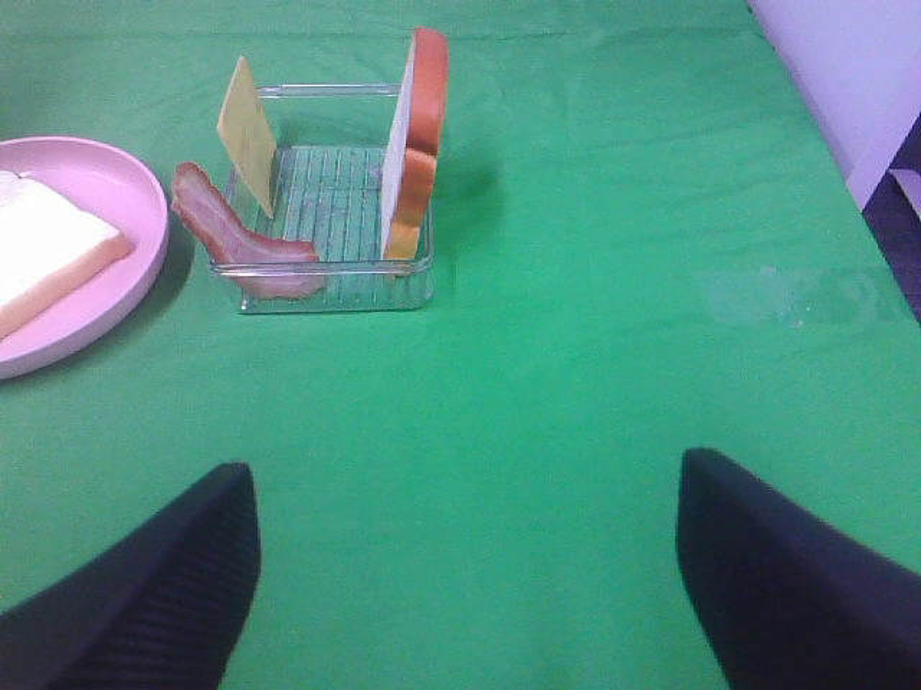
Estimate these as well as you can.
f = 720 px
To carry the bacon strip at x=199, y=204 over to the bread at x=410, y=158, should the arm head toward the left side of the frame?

no

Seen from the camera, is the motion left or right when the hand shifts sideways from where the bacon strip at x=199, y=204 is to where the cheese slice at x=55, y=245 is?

left

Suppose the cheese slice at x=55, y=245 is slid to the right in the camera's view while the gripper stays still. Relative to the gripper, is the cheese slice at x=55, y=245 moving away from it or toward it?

toward it

